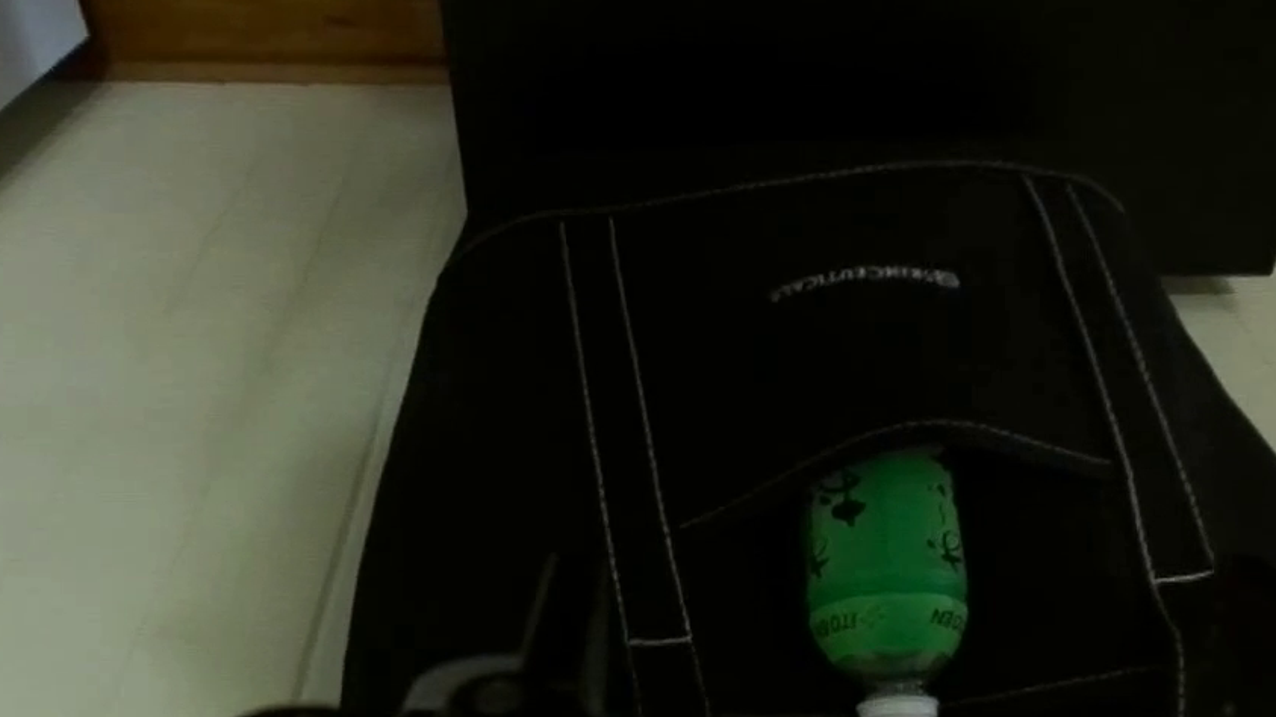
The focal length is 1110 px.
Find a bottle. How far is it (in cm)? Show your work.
Location: (887, 566)
Edge pixels: (807, 608), (966, 604)
Apparent size = √((966 − 807)² + (608 − 604)²) = 159 px
Real size ≈ 6.1 cm
Distance from the camera = focal length × real size ÷ apparent size = 1110 × 6.1 ÷ 159 = 42.6 cm
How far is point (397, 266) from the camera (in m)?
0.83
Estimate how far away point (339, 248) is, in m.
0.85
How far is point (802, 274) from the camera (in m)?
0.50
